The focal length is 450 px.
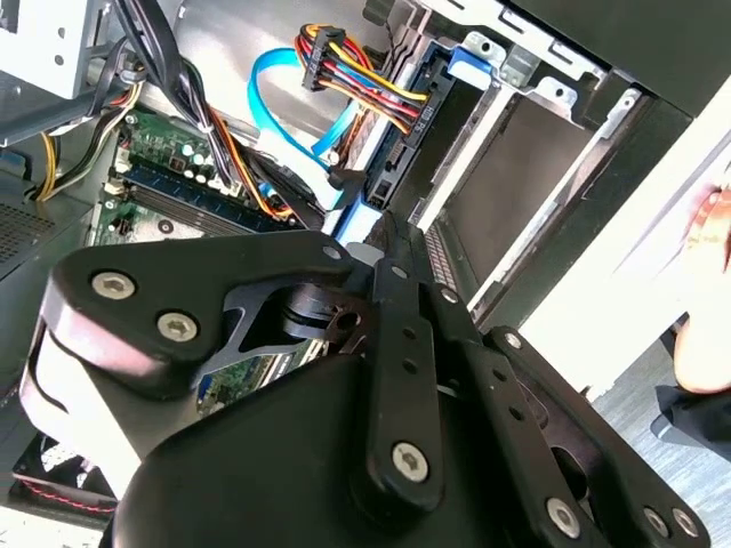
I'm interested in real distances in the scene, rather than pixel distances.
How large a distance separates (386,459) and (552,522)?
2.5 centimetres

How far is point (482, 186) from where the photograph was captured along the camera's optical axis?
0.32m

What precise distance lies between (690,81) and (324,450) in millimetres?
186

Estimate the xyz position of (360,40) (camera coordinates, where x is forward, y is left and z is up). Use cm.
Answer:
(31.0, 0.3, 15.9)

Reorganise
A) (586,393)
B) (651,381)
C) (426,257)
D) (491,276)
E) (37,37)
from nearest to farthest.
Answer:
1. (426,257)
2. (37,37)
3. (491,276)
4. (586,393)
5. (651,381)

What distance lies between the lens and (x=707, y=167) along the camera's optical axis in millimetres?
360

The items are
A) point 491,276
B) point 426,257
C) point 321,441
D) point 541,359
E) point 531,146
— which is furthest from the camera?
point 531,146

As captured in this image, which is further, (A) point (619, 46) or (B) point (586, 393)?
(B) point (586, 393)

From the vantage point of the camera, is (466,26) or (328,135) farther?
(328,135)

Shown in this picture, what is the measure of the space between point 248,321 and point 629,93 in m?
0.17

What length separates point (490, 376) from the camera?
0.298 feet

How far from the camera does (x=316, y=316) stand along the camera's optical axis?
112 millimetres

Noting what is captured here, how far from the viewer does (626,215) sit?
0.38 meters

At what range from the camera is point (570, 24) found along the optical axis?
0.15m

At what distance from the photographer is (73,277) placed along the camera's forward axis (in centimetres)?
7.0

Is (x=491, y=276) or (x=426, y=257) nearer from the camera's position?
(x=426, y=257)

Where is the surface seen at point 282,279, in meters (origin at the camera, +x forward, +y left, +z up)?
(0.100, 0.018, -0.002)

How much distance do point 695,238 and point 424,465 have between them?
41.8 cm

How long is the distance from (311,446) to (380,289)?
2.09 inches

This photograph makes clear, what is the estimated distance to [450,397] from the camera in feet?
0.30

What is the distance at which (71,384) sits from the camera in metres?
0.07

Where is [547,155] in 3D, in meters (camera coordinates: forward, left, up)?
(0.246, -0.101, 0.063)

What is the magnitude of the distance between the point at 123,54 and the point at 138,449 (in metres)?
0.28
